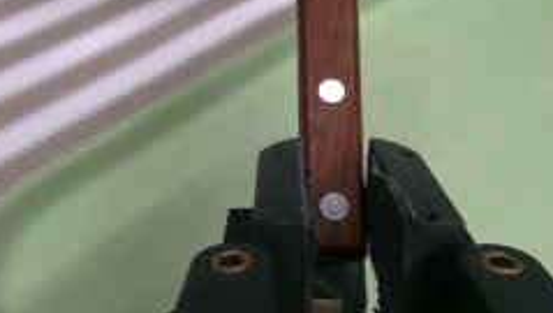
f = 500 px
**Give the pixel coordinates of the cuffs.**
I don't see any cuffs in this image.

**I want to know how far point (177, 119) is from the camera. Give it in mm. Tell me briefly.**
I'd say 183 mm.

